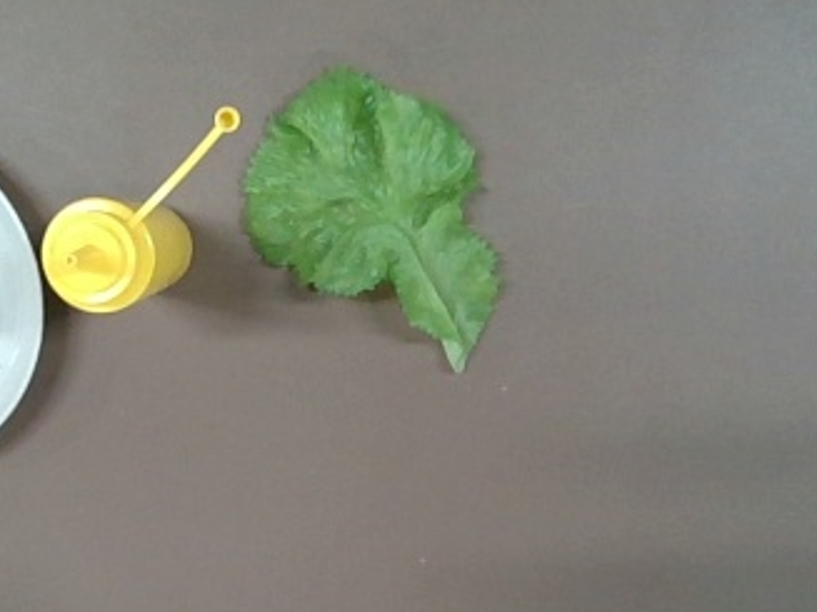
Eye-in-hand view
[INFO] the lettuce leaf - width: 14 cm.
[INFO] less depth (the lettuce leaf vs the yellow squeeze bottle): The yellow squeeze bottle.
